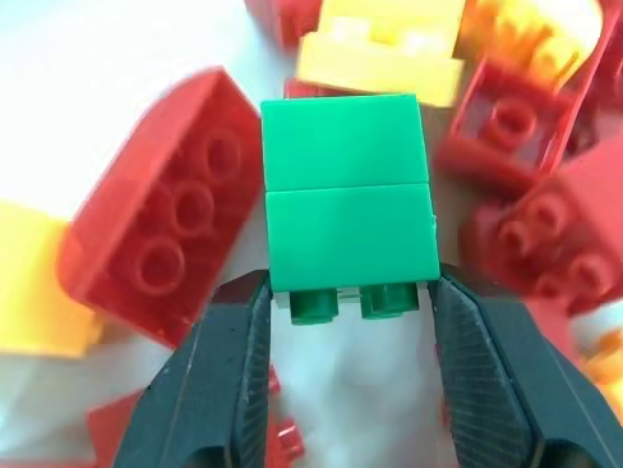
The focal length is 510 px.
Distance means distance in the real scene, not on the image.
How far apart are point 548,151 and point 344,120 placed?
56 millimetres

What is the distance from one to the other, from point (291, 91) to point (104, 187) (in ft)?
0.159

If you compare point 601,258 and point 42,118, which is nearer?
point 601,258

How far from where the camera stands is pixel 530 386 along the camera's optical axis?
6.3 centimetres

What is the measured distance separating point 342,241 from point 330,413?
1.98 inches

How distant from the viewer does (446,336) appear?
0.296ft

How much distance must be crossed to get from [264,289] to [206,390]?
0.087 feet

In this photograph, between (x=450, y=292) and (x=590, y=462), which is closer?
(x=590, y=462)

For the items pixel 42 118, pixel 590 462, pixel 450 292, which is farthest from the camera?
pixel 42 118

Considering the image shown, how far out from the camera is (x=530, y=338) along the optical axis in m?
0.070

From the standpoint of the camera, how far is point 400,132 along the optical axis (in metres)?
0.096

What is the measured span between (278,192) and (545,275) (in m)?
0.065

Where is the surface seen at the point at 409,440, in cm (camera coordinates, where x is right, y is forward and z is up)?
(2.4, 11.9, -5.0)

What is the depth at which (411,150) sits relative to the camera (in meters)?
0.095

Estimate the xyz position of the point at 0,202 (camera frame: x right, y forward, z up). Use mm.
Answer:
(-62, 103, 6)

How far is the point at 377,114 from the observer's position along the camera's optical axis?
96 millimetres

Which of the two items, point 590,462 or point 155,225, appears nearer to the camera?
point 590,462

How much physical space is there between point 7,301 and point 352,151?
0.245ft

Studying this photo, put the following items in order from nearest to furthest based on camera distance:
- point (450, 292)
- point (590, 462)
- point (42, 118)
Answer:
point (590, 462), point (450, 292), point (42, 118)

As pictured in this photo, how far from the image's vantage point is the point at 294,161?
95mm

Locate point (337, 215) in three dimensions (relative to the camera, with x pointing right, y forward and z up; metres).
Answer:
(0.005, 0.093, 0.003)

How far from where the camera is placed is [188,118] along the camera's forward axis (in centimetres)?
10.7

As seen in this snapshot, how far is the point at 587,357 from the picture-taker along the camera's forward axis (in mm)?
120
